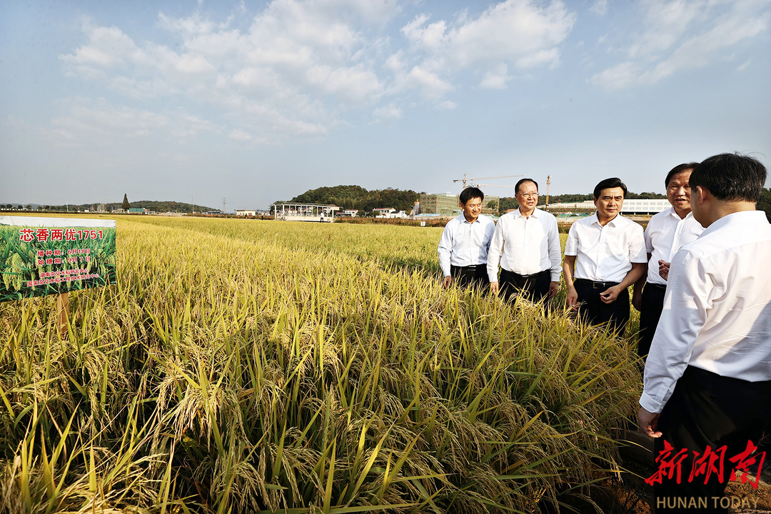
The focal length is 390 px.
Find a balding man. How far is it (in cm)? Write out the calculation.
Location: (526, 248)
Edge pixels: (524, 294), (527, 178)
Span in pixels = sqrt((527 - 524)^2 + (294 - 178)^2) = 116 px
Actual span ≈ 81.6 cm
Depth = focal length * actual span / span in pixels = 390 * 81.6 / 116 = 274.3 cm
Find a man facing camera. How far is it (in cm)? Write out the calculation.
Location: (664, 250)
Edge pixels: (637, 354), (687, 164)
Span in pixels = sqrt((687 - 637)^2 + (354 - 164)^2) = 196 px
Actual span ≈ 117.9 cm
Depth = focal length * actual span / span in pixels = 390 * 117.9 / 196 = 234.6 cm
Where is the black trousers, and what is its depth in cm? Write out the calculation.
Location: (649, 315)
Edge pixels: (642, 357), (656, 283)
Span in pixels = sqrt((656 - 642)^2 + (357 - 283)^2) = 75 px
Actual span ≈ 45.3 cm
Depth = focal length * actual span / span in pixels = 390 * 45.3 / 75 = 235.6 cm
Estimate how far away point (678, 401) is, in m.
1.338
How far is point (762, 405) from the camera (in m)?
1.276
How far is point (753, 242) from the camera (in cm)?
123.4
